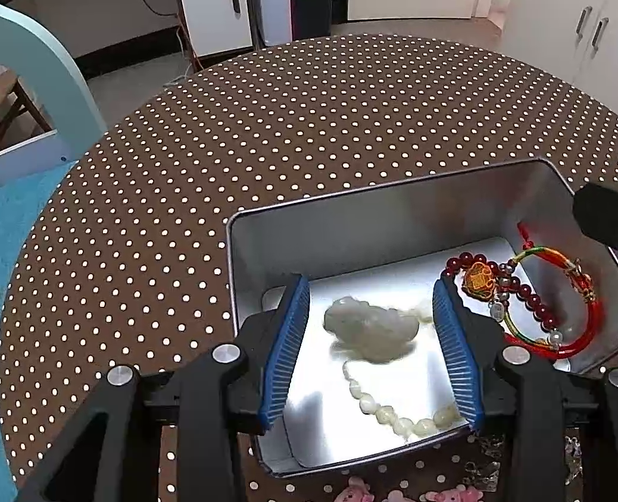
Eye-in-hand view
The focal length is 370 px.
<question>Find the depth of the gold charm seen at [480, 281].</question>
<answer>17.2 centimetres.</answer>
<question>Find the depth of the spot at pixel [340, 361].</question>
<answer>16.6 centimetres.</answer>
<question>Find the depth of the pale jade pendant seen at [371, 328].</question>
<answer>16.1 centimetres.</answer>
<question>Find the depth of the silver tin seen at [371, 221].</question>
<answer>15.5 centimetres.</answer>
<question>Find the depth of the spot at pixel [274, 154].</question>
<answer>24.5 centimetres.</answer>
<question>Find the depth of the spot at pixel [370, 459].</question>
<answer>8.7 centimetres.</answer>
